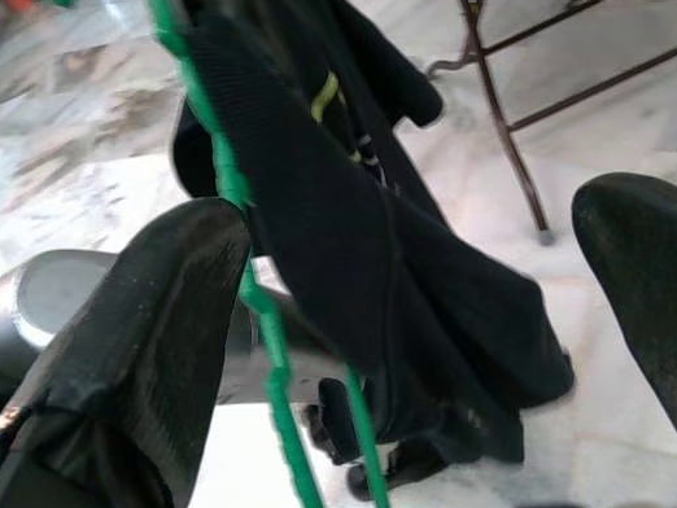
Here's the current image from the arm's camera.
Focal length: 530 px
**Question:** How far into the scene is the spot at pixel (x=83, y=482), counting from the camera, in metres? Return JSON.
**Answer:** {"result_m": 0.063}

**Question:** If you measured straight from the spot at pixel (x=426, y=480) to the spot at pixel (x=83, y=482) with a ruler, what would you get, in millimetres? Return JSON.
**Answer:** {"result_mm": 799}

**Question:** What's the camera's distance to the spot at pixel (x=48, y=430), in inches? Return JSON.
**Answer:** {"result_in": 2.4}

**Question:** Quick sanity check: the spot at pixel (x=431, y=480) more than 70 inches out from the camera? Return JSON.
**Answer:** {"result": false}

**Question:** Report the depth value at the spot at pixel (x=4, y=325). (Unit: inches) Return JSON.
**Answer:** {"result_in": 11.7}

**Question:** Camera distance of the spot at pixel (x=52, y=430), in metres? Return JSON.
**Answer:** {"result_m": 0.062}

